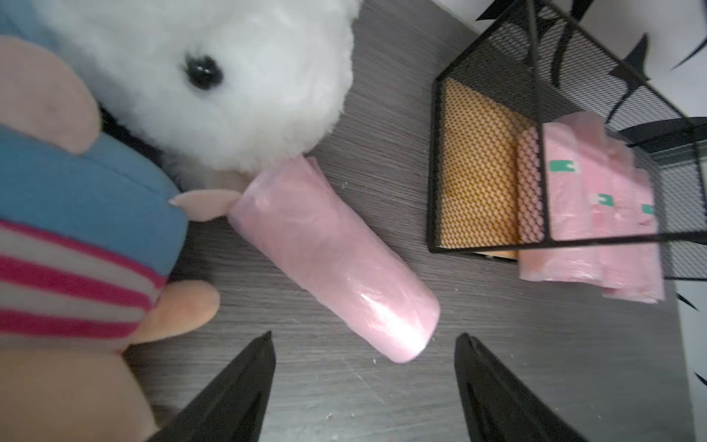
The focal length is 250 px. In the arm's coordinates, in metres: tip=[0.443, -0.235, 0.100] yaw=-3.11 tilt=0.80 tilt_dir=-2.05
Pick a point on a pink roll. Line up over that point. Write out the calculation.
Pink roll: at (291, 215)
Going straight down, the gripper lands at: (307, 318)
Offset right in the image ~ -0.023 m
Offset up in the image ~ 0.054 m
Image right, in the arm's axes = (cos(yaw), sin(yaw)) = (cos(-3.11), sin(-3.11)) = (-1.000, -0.032)
Image up, in the arm's axes = (-sin(yaw), cos(yaw)) = (0.032, -1.000)
Move = offset right * image right + offset up * image up = -0.023 * (-1.000, -0.032) + 0.054 * (0.032, -1.000) = (0.025, -0.053) m
Target = tip + move = (0.443, -0.235) + (0.025, -0.053) = (0.468, -0.288) m
Distance to move = sqrt(0.025**2 + (-0.053)**2) = 0.059 m
Already lined up (within 0.02 m)? 0.059 >= 0.02, so no
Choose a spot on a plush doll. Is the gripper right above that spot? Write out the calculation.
Plush doll: at (222, 79)
Going straight down, the gripper lands at: (307, 318)
Offset right in the image ~ -0.056 m
Offset up in the image ~ 0.092 m
Image right, in the arm's axes = (cos(yaw), sin(yaw)) = (cos(-3.11), sin(-3.11)) = (-1.000, -0.032)
Image up, in the arm's axes = (-sin(yaw), cos(yaw)) = (0.032, -1.000)
Move = offset right * image right + offset up * image up = -0.056 * (-1.000, -0.032) + 0.092 * (0.032, -1.000) = (0.059, -0.090) m
Target = tip + move = (0.443, -0.235) + (0.059, -0.090) = (0.502, -0.325) m
Distance to move = sqrt(0.059**2 + (-0.090)**2) = 0.108 m
Lined up (within 0.02 m)? 0.108 >= 0.02, so no
